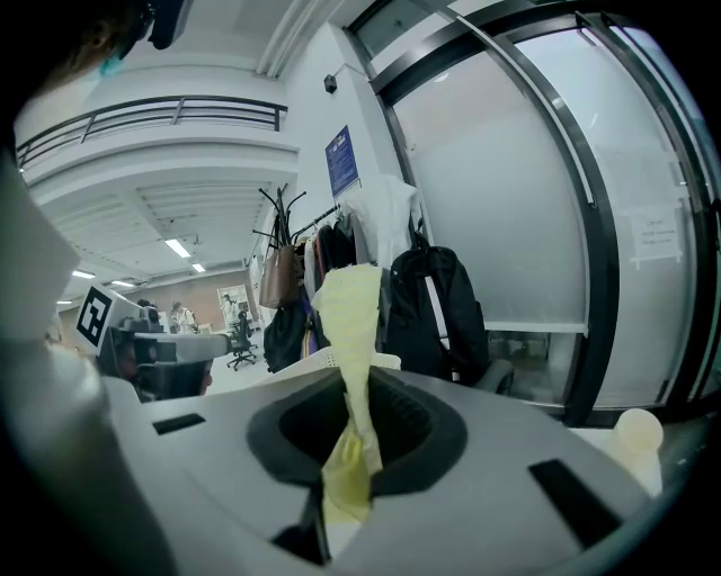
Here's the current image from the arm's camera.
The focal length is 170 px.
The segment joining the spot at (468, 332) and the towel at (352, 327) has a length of 471 mm.
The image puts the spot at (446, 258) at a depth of 542 mm.
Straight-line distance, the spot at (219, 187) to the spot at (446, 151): 2537 mm.
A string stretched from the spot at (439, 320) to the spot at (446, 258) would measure 211 mm.
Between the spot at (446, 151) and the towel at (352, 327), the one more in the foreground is the towel at (352, 327).
